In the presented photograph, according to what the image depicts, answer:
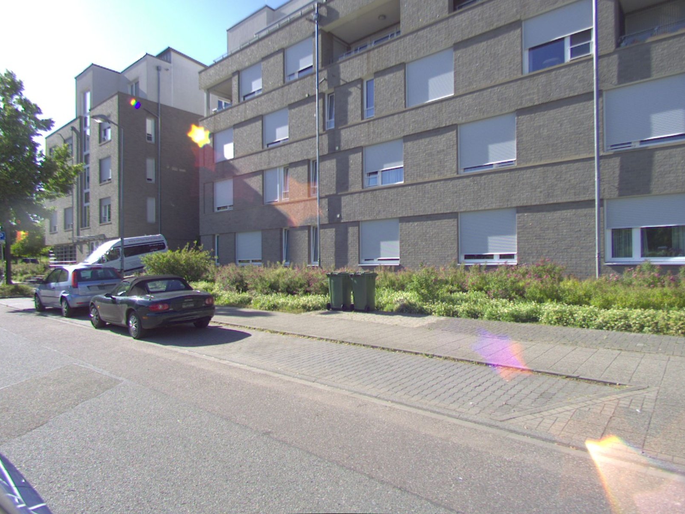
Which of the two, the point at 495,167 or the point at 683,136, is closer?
the point at 683,136

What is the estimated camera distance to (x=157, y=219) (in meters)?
31.4

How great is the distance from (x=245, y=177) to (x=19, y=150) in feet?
33.0

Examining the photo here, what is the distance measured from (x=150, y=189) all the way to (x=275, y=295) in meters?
21.6

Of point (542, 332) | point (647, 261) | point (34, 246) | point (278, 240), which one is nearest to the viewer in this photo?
point (542, 332)

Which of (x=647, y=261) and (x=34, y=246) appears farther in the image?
(x=34, y=246)

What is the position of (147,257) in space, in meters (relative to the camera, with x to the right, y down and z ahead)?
(-9.76, 0.02, 21.35)

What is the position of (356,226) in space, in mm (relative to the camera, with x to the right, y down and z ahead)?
(611, -1262, 18219)

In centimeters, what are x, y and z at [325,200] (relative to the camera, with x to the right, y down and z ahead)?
(-78, -250, 1928)

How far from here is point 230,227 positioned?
24156 mm

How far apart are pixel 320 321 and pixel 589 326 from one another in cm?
570

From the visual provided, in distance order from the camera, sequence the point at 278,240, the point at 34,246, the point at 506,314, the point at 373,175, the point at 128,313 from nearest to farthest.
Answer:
the point at 128,313, the point at 506,314, the point at 373,175, the point at 278,240, the point at 34,246

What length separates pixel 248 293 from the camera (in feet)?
47.3

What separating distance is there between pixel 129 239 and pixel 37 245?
26272 mm

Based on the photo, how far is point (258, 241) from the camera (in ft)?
74.7

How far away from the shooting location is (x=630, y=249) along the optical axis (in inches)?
475

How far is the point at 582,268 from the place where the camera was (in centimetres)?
1265

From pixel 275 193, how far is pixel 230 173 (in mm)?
3960

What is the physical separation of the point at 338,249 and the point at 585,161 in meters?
10.00

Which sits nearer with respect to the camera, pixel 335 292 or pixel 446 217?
pixel 335 292

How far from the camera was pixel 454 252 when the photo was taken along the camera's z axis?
1530 cm

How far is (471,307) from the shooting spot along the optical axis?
10292mm

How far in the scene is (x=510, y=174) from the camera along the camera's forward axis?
45.8ft
